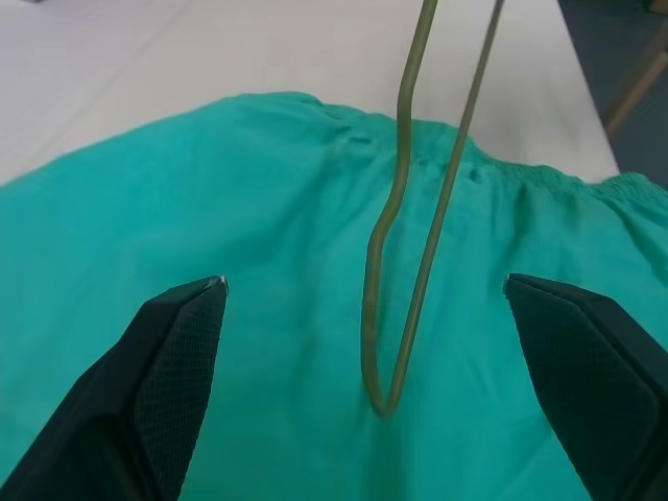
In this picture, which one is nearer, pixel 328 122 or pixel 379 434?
pixel 379 434

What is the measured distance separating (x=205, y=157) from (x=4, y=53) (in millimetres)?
230

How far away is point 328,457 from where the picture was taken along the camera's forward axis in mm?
144

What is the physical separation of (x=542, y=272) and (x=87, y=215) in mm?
225

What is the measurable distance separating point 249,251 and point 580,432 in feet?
0.507

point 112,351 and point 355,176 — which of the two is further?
point 355,176

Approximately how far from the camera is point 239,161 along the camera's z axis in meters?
0.221

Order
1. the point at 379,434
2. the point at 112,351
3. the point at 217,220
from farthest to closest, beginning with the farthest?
1. the point at 217,220
2. the point at 379,434
3. the point at 112,351

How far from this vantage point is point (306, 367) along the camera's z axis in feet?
0.528

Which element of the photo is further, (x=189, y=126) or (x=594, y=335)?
(x=189, y=126)

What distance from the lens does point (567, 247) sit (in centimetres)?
20.2

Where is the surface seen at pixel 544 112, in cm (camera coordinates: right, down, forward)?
(17.0, -11.4, 33.1)

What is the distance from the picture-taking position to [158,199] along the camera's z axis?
211 mm

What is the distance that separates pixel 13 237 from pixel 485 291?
22.6 cm

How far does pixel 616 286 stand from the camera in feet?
0.635

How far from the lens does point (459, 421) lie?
15.6cm

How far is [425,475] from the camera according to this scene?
0.144 m

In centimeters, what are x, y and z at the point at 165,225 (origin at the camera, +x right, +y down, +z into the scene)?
(-8.4, -1.3, 20.1)

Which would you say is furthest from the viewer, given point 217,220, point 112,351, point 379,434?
point 217,220

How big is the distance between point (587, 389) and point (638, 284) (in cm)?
16.3

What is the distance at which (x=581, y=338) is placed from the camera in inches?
2.89

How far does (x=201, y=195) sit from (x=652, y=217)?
25.6 cm

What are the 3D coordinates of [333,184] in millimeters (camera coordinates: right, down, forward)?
(-1, -38, 229)
